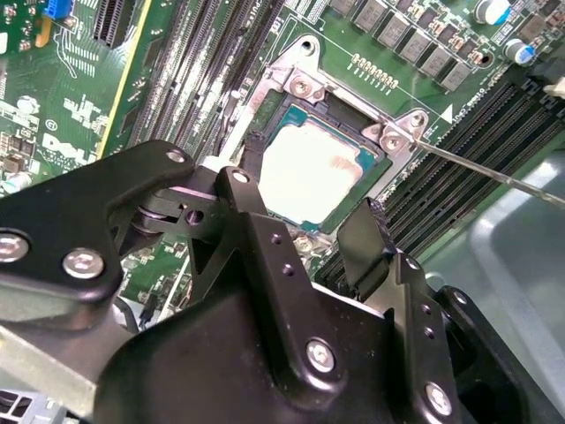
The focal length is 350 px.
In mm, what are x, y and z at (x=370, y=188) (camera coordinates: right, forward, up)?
(44, 171, 11)

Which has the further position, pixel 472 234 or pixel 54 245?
pixel 472 234

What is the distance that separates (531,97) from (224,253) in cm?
13.2

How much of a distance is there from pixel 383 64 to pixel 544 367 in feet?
0.418

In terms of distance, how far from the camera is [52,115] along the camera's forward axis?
15.5cm

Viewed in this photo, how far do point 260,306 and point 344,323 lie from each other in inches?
0.90

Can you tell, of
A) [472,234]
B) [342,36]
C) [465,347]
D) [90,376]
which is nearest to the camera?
[90,376]

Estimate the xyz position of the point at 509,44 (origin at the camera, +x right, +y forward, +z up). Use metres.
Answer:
(0.086, 0.130, 0.062)

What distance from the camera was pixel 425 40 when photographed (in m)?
0.125

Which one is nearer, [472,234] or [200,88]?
[200,88]

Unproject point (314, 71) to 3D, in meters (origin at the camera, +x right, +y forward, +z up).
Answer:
(0.013, 0.138, 0.054)

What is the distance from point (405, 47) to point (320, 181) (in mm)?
64

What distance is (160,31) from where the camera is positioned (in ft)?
0.402

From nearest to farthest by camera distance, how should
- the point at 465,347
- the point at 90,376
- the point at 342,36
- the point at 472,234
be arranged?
the point at 90,376
the point at 465,347
the point at 342,36
the point at 472,234

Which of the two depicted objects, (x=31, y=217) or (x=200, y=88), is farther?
(x=200, y=88)

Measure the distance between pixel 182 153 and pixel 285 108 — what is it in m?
0.057

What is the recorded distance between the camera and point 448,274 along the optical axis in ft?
0.599

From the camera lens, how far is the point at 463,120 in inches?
5.90

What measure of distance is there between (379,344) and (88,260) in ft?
0.211

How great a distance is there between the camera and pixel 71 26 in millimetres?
134

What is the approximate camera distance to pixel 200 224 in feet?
0.343

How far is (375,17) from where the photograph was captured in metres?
0.122

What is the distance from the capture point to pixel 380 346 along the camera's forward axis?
8.1cm
